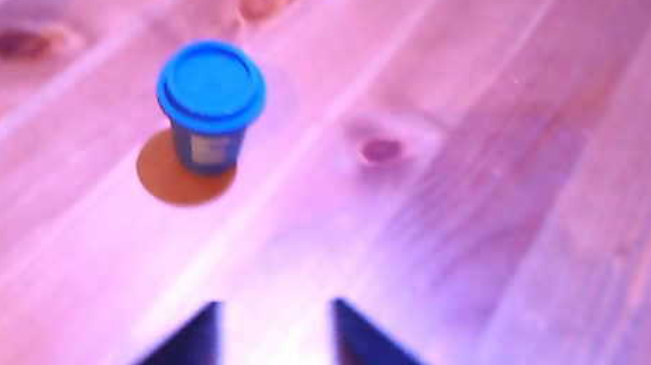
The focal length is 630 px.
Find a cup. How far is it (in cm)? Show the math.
Position in the image: (210, 89)
Edge pixels: (179, 156), (233, 47)
Span in the image = √((233 − 179)² + (156 − 47)²) = 122 px
Physical span ≈ 4.4 cm
Depth = focal length × physical span ÷ span in the image = 630 × 4.4 ÷ 122 = 22.7 cm
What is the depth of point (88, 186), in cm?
23.1
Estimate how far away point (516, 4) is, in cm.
30.8
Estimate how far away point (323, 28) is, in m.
0.286
